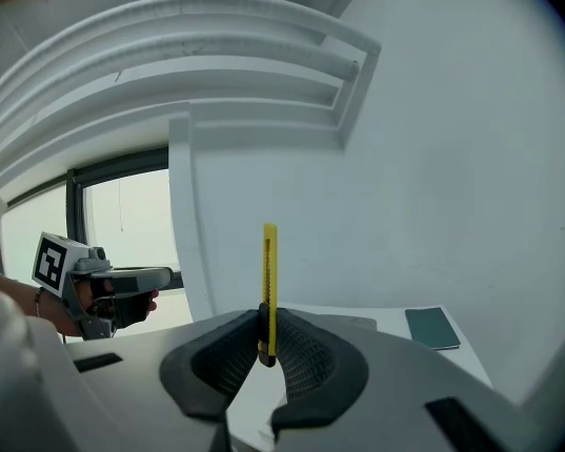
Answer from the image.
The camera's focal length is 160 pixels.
Input: Estimate depth: the spot at pixel (x=299, y=127). Give it in cm. Reply in plain English.
Output: From where the picture was taken, the spot at pixel (x=299, y=127) is about 89.3 cm away.
Input: How far away from the viewer does the utility knife sit? Give it in cm. Reply in plain English.
Output: From the lens, the utility knife is about 10.5 cm away.
Input: How far off is the spot at pixel (x=339, y=254) from whoever took this picture? Give it in cm. Reply in plain English.
Output: The camera is separated from the spot at pixel (x=339, y=254) by 94.9 cm.
